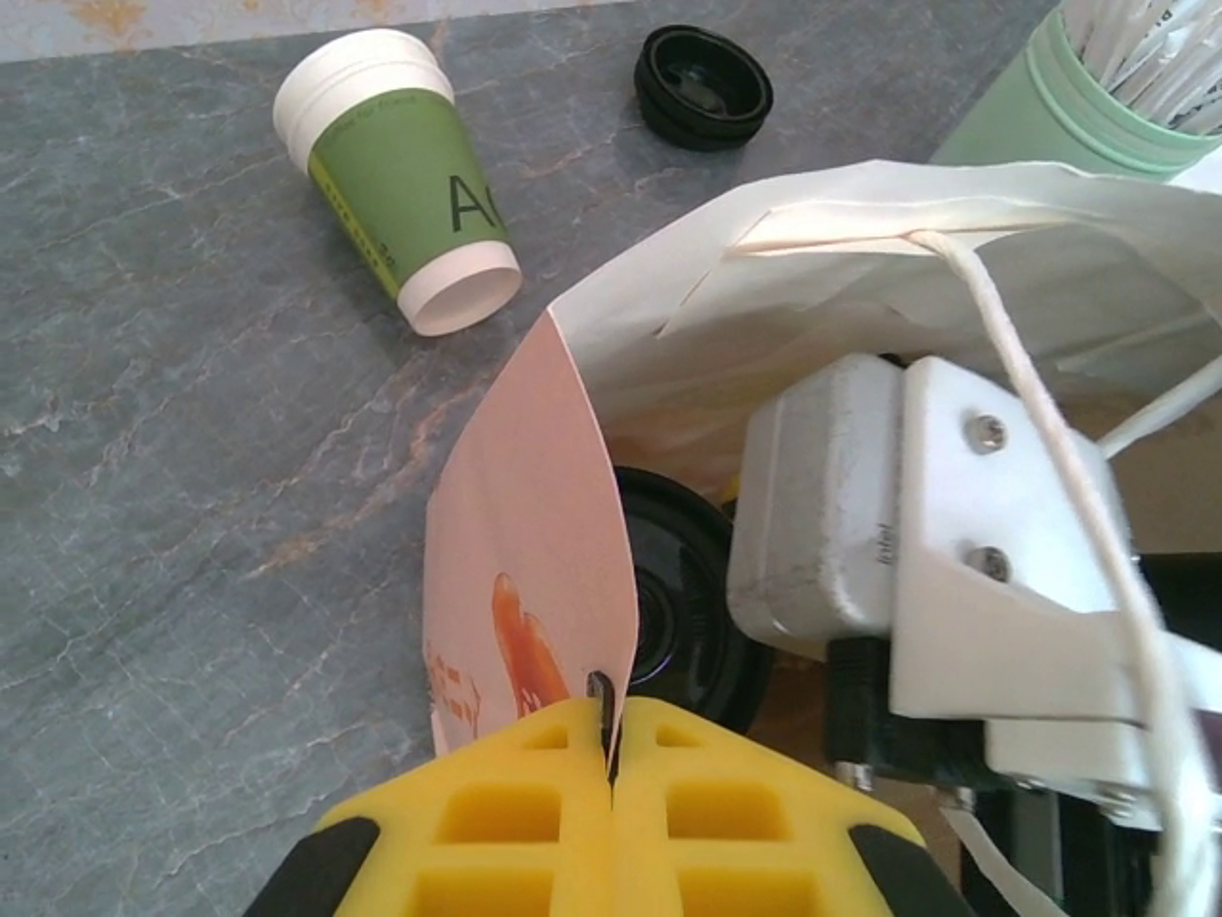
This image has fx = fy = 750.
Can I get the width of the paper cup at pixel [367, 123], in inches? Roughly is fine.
3 in

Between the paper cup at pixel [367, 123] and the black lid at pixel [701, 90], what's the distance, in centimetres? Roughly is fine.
24 cm

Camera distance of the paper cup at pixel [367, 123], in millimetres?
346 mm

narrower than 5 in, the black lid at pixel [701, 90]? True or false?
True

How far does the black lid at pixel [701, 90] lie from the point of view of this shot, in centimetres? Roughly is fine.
49 cm

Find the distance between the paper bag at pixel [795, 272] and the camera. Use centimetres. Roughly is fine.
13 cm

